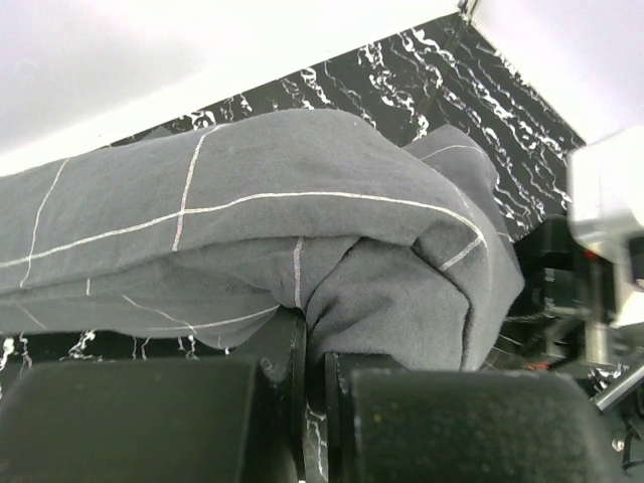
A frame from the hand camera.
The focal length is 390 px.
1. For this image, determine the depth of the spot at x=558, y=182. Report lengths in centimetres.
67.6 cm
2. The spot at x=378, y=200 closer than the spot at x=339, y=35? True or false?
True
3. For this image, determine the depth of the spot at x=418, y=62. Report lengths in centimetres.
75.5 cm
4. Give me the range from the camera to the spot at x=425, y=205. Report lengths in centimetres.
10.3 cm
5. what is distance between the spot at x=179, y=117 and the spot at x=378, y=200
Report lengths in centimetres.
64.6 cm
